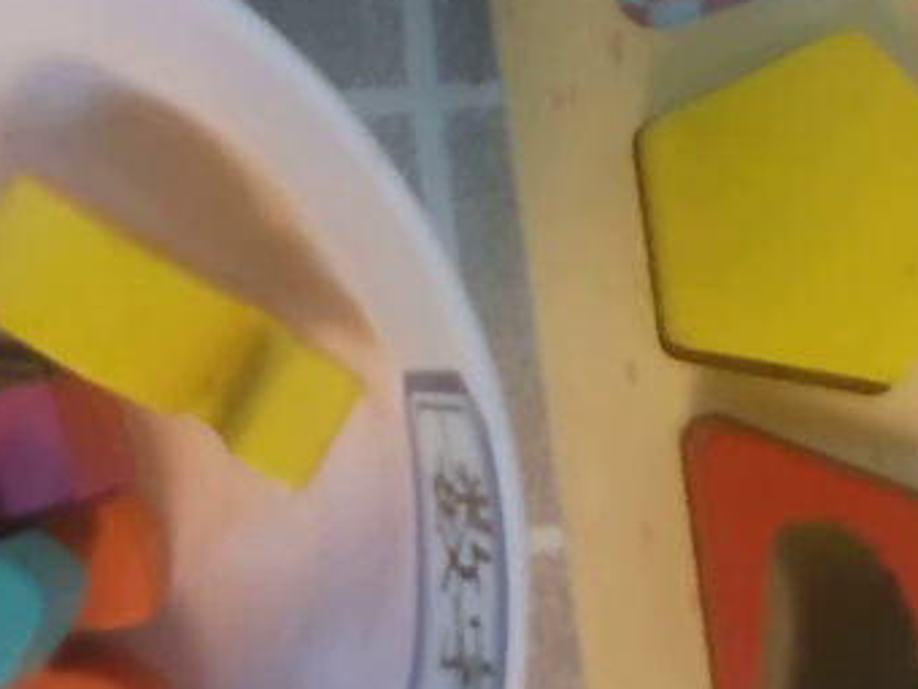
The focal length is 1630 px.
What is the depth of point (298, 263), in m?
0.16
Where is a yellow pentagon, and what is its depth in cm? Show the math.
Position in the image: (822, 212)
Edges: (741, 76), (891, 384)
Apparent span = sqrt((891 - 741)^2 + (384 - 76)^2) = 343 px
True span: about 3.5 cm
Distance = focal length * true span / apparent span = 1630 * 3.5 / 343 = 16.6 cm
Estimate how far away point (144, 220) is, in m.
0.16
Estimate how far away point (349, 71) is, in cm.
17.3
